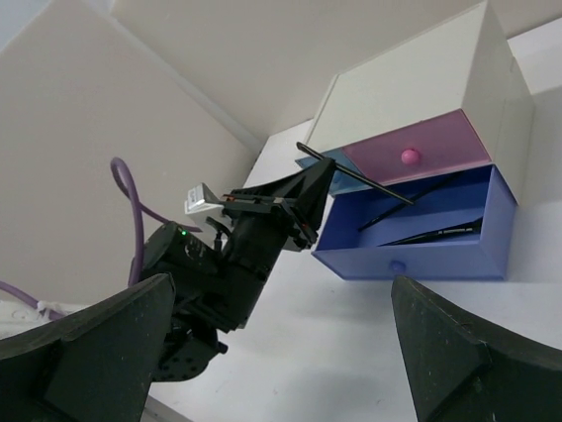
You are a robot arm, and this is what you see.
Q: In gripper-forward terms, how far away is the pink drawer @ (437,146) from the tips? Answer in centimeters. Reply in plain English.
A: Along the tool axis, the pink drawer @ (437,146) sits beyond the tool tip by 24.8 cm.
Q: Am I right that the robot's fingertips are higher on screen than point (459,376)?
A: Yes.
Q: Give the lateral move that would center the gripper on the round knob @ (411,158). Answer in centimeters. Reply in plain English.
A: Measured left/right from the fingertips, the round knob @ (411,158) sits 12.9 cm right.
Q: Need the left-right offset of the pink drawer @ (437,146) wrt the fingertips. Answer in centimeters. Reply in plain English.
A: The arm's lateral step to align the jaws with the pink drawer @ (437,146) is 15.1 cm right.
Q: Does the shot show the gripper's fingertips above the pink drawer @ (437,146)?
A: No.
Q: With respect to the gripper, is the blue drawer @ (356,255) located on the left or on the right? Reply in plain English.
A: For alignment with the blue drawer @ (356,255), the direction of travel is right.
